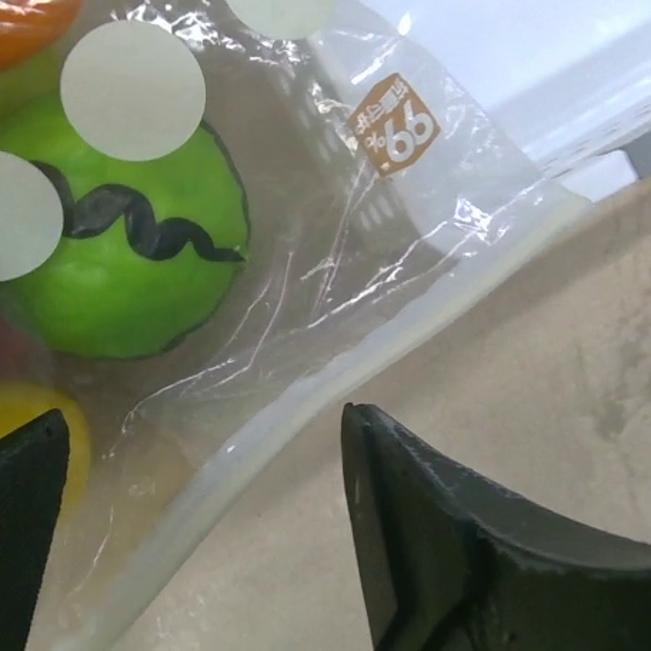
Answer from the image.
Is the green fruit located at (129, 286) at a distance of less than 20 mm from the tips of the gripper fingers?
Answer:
Nope.
